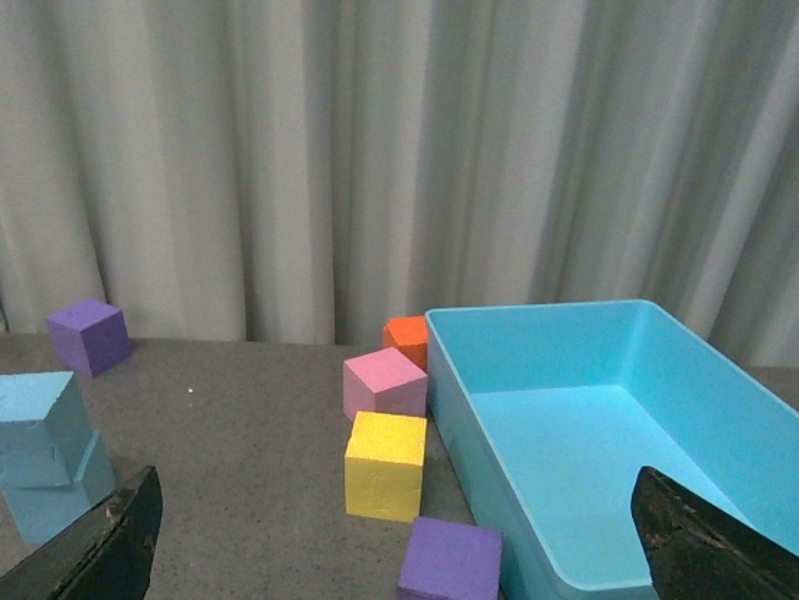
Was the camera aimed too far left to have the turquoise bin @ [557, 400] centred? Yes
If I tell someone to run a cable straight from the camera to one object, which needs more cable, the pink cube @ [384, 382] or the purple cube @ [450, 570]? The pink cube
